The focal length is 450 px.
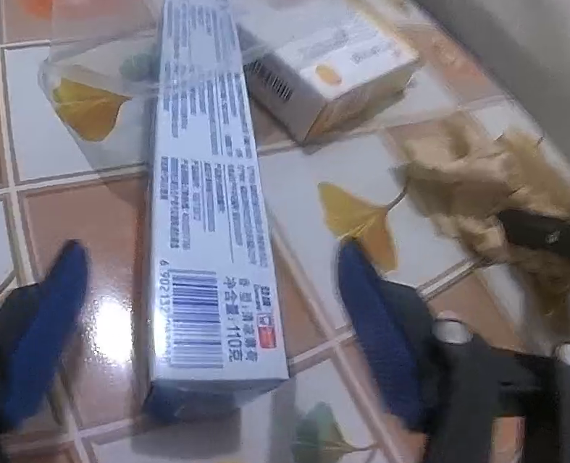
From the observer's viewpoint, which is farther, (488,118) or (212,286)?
(488,118)

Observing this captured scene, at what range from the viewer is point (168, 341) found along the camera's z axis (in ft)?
0.332

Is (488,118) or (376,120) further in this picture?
(488,118)

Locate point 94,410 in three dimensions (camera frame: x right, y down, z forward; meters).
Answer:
(-0.056, 0.060, 0.124)

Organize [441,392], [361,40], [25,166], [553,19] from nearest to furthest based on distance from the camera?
[441,392]
[25,166]
[361,40]
[553,19]

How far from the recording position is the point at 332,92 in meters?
0.202

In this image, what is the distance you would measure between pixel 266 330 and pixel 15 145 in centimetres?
13.1

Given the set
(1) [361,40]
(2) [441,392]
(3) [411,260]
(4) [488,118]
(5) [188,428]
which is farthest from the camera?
(4) [488,118]

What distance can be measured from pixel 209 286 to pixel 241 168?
43mm

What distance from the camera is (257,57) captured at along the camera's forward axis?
8.12 inches

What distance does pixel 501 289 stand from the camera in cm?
21.8

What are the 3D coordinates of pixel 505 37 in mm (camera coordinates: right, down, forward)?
(823, -635, 1348)

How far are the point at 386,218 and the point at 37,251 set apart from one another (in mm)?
156

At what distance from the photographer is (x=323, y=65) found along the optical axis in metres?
0.213

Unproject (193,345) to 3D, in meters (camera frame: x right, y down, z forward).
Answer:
(-0.021, 0.028, 0.103)

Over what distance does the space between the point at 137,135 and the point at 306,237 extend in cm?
8.7

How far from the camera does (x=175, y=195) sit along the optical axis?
12.3cm

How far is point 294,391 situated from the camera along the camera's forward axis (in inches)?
6.04

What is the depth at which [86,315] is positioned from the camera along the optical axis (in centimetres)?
13.9

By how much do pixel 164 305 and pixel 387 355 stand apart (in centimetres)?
5.3

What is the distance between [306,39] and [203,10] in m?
0.064

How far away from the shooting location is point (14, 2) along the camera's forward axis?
0.669 ft

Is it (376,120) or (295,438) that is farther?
(376,120)
